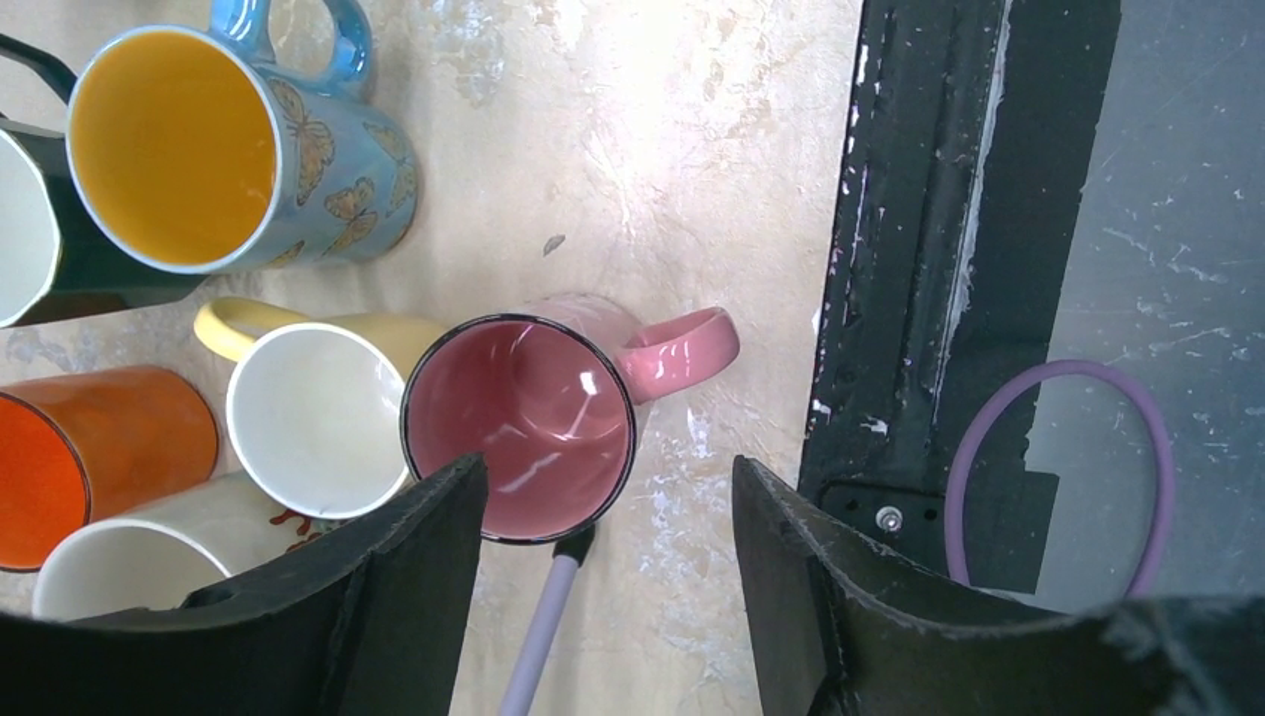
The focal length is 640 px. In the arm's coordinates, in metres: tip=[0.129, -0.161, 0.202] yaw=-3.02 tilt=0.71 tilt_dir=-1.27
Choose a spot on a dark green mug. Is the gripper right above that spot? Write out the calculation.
Dark green mug: pixel (67, 275)
Spot straight below the gripper: (651, 397)
Offset right in the image ≈ -0.229 m
Offset up in the image ≈ 0.041 m
Image right, in the arm's axes = (cos(yaw), sin(yaw)) = (cos(-3.02), sin(-3.02)) = (-0.993, -0.121)
Image up, in the arm's axes = (-sin(yaw), cos(yaw)) = (0.121, -0.993)
Move = offset right × image right + offset up × image up = -0.229 × (-0.993, -0.121) + 0.041 × (0.121, -0.993) = (0.232, -0.013) m
Goal = tip + move = (0.129, -0.161) + (0.232, -0.013) = (0.361, -0.174) m
Distance to move = √(0.232² + (-0.013)²) = 0.232 m
Lined up (within 0.02 m)? 0.232 ≥ 0.02, so no
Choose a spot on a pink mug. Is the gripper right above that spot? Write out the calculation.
Pink mug: pixel (537, 381)
Spot straight below the gripper: (651, 397)
Offset right in the image ≈ -0.072 m
Offset up in the image ≈ -0.013 m (measured in the arm's xy plane; from this camera angle, the point appears above the landing spot)
Image right, in the arm's axes = (cos(yaw), sin(yaw)) = (cos(-3.02), sin(-3.02)) = (-0.993, -0.121)
Image up, in the arm's axes = (-sin(yaw), cos(yaw)) = (0.121, -0.993)
Move = offset right × image right + offset up × image up = -0.072 × (-0.993, -0.121) + (-0.013) × (0.121, -0.993) = (0.070, 0.022) m
Goal = tip + move = (0.129, -0.161) + (0.070, 0.022) = (0.199, -0.139) m
Distance to move = √(0.070² + 0.022²) = 0.073 m
Lined up (within 0.02 m)? 0.073 ≥ 0.02, so no
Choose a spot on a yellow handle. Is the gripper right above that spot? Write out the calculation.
Yellow handle: pixel (243, 312)
Spot straight below the gripper: (651, 397)
Offset right in the image ≈ -0.180 m
Offset up in the image ≈ 0.026 m
Image right, in the arm's axes = (cos(yaw), sin(yaw)) = (cos(-3.02), sin(-3.02)) = (-0.993, -0.121)
Image up, in the arm's axes = (-sin(yaw), cos(yaw)) = (0.121, -0.993)
Move = offset right × image right + offset up × image up = -0.180 × (-0.993, -0.121) + 0.026 × (0.121, -0.993) = (0.182, -0.004) m
Goal = tip + move = (0.129, -0.161) + (0.182, -0.004) = (0.311, -0.165) m
Distance to move = √(0.182² + (-0.004)²) = 0.182 m
Lined up (within 0.02 m)? 0.182 ≥ 0.02, so no
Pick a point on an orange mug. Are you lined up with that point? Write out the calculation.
Orange mug: pixel (108, 431)
Spot straight below the gripper: (651, 397)
Offset right in the image ≈ -0.267 m
Offset up in the image ≈ -0.034 m
Image right, in the arm's axes = (cos(yaw), sin(yaw)) = (cos(-3.02), sin(-3.02)) = (-0.993, -0.121)
Image up, in the arm's axes = (-sin(yaw), cos(yaw)) = (0.121, -0.993)
Move = offset right × image right + offset up × image up = -0.267 × (-0.993, -0.121) + (-0.034) × (0.121, -0.993) = (0.261, 0.066) m
Goal = tip + move = (0.129, -0.161) + (0.261, 0.066) = (0.390, -0.095) m
Distance to move = √(0.261² + 0.066²) = 0.269 m
Lined up (within 0.02 m)? 0.269 ≥ 0.02, so no
